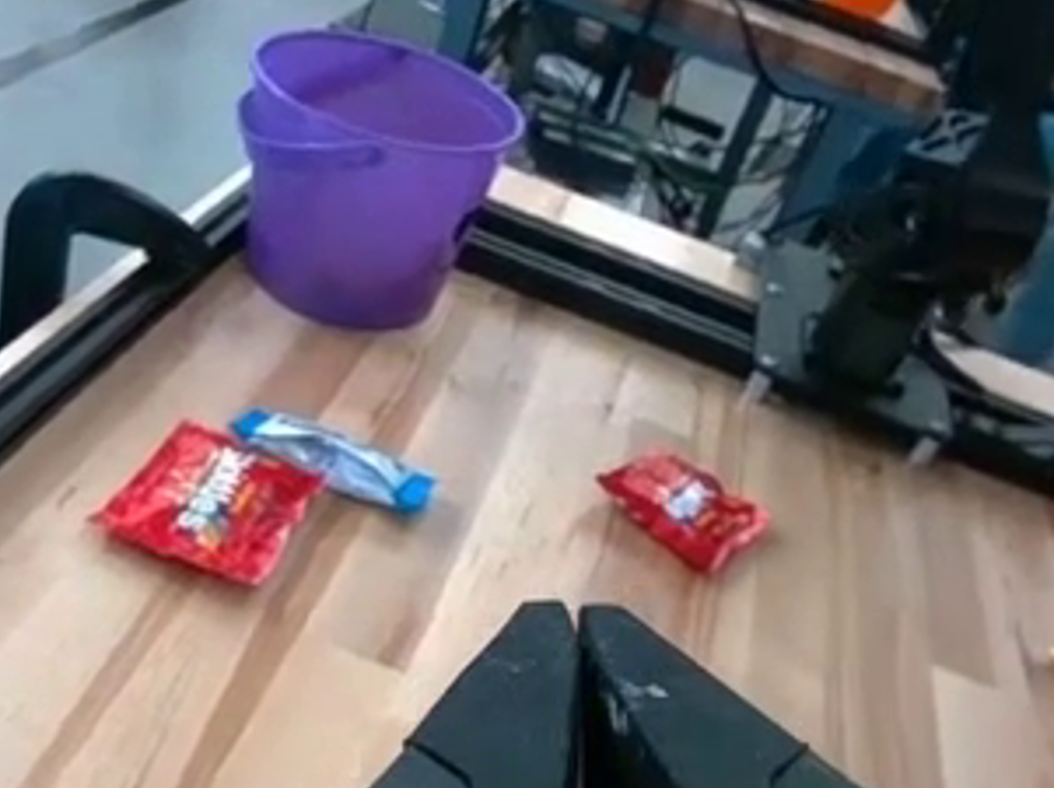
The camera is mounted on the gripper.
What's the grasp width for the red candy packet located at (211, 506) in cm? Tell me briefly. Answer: About 6.9 cm across.
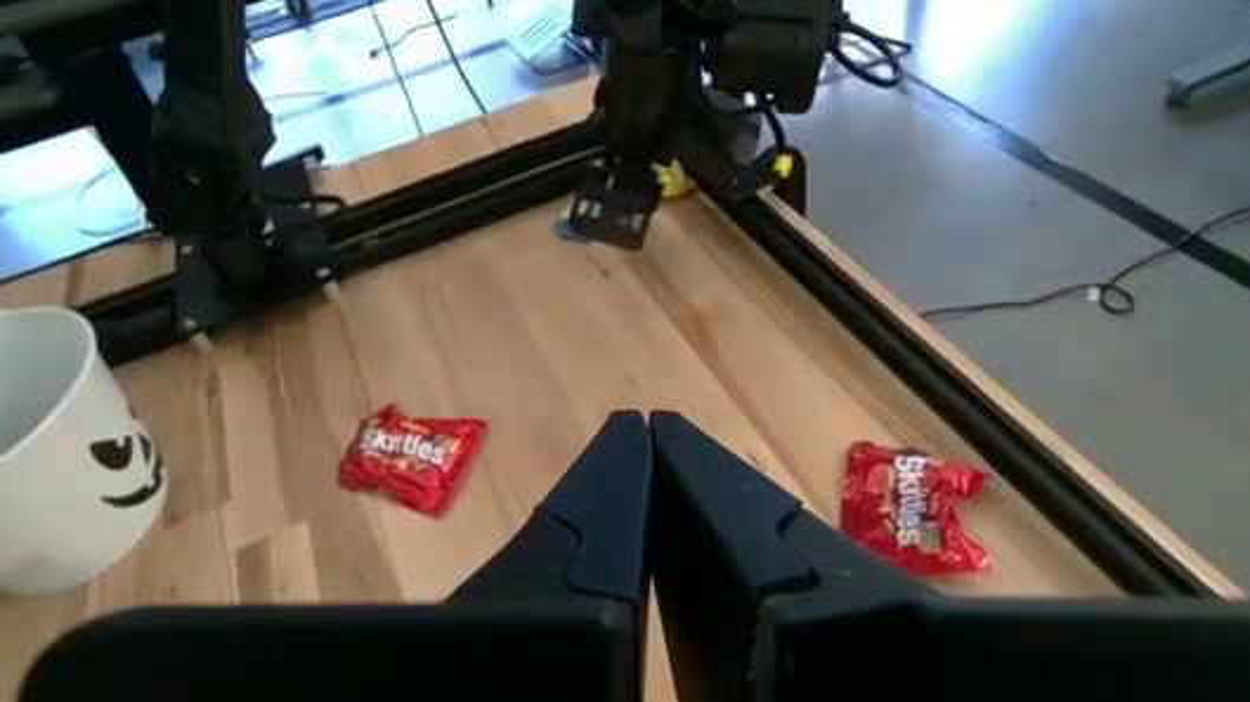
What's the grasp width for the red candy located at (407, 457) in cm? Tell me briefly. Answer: About 5.2 cm across.
